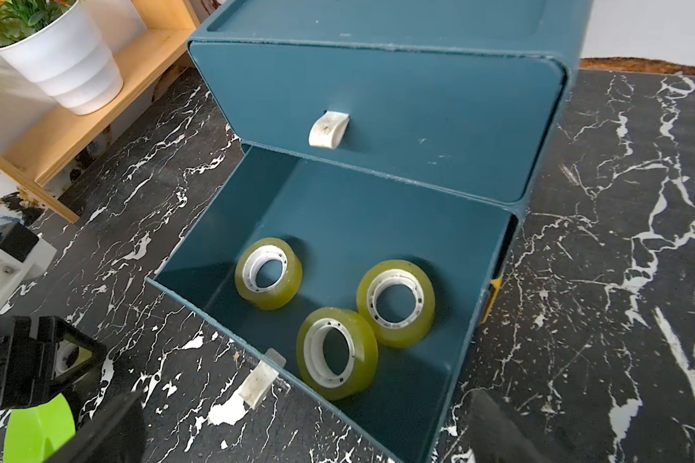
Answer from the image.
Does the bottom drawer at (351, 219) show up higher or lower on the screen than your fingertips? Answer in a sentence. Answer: The bottom drawer at (351, 219) is higher in the shot.
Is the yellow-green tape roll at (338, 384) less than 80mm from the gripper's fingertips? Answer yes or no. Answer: No
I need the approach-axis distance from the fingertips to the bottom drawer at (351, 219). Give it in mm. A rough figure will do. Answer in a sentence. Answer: Looking down the gripper's axis, the fingertips are behind the bottom drawer by 178mm.
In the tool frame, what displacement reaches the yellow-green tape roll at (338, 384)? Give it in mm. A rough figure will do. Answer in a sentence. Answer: In the end effector's own frame, reaching the yellow-green tape roll at (338, 384) takes a move of 16mm to the right, 79mm down and 71mm forward.
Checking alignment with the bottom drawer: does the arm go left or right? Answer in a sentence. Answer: The bottom drawer lies to the gripper's right.
